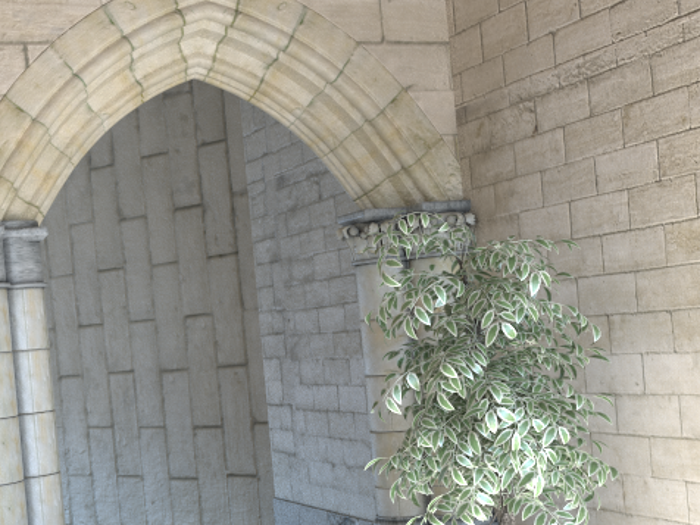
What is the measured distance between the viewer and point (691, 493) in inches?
164

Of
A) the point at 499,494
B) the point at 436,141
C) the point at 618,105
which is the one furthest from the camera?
the point at 436,141

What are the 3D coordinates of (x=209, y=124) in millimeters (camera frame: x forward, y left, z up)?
(7860, 847, 830)

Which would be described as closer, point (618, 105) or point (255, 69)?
point (618, 105)

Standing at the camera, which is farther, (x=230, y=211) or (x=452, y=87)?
(x=230, y=211)

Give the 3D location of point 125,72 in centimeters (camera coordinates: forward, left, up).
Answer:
(499, 86, 72)

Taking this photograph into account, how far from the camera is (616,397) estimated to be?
14.7 feet

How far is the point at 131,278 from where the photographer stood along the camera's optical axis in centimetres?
830

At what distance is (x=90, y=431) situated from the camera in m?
8.58

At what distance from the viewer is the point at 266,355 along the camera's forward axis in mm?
7574

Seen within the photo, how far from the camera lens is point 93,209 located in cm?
851

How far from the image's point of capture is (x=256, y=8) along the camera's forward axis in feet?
16.6

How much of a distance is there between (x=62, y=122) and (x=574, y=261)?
1.93 metres

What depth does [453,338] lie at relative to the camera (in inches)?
166

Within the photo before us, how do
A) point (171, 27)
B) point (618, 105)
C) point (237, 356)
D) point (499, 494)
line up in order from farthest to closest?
point (237, 356) > point (171, 27) > point (618, 105) > point (499, 494)

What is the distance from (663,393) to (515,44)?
1468mm

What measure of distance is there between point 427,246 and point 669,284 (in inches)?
31.7

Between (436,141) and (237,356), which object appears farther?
(237,356)

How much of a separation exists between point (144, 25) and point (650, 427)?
7.64 ft

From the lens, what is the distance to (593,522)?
4658 millimetres

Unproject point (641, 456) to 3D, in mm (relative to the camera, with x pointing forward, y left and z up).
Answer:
(4382, -972, -650)

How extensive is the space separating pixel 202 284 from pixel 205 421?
0.84m

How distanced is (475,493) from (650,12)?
5.31ft
